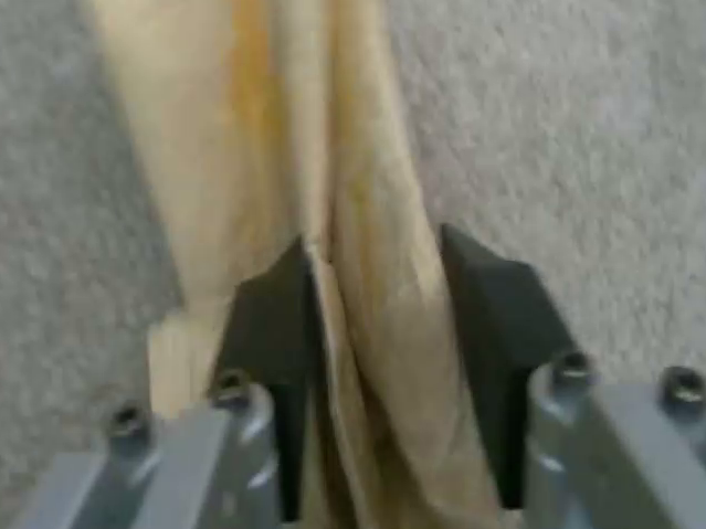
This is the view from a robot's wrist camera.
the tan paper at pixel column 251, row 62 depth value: 133 millimetres.
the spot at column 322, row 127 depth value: 132 millimetres.
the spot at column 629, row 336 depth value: 178 millimetres.
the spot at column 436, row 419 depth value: 124 millimetres.
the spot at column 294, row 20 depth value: 135 millimetres.
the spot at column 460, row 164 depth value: 169 millimetres.
